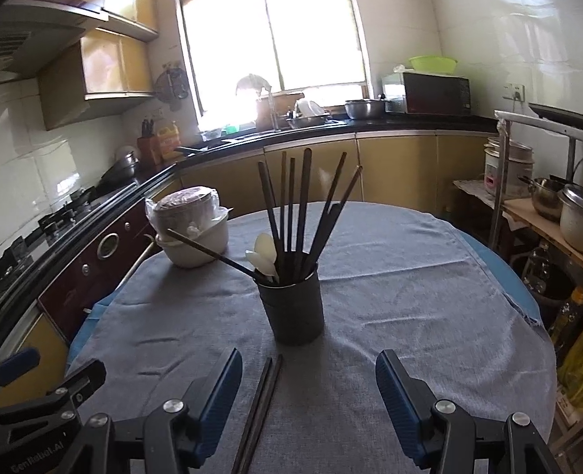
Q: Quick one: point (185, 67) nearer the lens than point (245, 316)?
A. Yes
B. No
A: B
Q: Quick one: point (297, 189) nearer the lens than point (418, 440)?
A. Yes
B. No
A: B
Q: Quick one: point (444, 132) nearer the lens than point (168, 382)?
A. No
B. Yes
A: A
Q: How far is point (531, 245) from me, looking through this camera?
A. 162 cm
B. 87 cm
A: B
